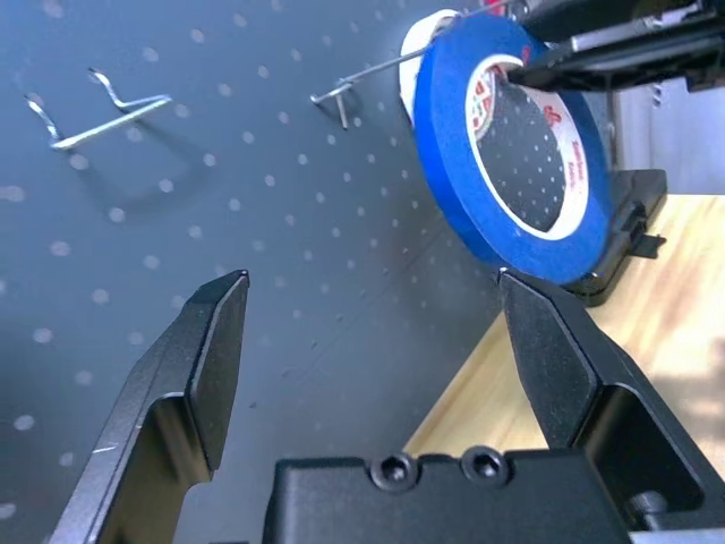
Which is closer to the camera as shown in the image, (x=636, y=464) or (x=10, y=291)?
(x=636, y=464)

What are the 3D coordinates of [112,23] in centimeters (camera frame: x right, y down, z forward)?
(-10.1, -10.2, 18.0)

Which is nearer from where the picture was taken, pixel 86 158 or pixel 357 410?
pixel 86 158

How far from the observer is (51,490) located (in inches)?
7.18

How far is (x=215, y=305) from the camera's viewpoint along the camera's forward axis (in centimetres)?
10.2

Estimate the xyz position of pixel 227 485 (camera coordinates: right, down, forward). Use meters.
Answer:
(-0.073, 0.114, 0.241)

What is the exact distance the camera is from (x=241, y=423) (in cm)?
24.4

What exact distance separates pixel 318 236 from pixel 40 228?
0.139 meters

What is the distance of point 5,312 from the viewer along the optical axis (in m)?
0.166

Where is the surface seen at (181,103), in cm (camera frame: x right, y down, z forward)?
(-8.2, -7.8, 20.3)

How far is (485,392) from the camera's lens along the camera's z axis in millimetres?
382

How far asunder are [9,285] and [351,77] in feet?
0.672

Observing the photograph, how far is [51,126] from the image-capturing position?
16.9cm

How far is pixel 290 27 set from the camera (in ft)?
0.788

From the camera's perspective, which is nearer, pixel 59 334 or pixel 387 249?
pixel 59 334

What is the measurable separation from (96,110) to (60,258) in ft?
0.202

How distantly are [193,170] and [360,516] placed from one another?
0.626 ft

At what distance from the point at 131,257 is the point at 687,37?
0.861 feet

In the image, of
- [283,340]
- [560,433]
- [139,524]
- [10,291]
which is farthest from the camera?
[283,340]

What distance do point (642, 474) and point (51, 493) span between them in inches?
8.37

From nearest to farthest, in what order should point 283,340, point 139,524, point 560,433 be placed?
point 139,524, point 560,433, point 283,340

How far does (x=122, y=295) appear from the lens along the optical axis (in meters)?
0.194

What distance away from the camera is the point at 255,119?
9.09 inches
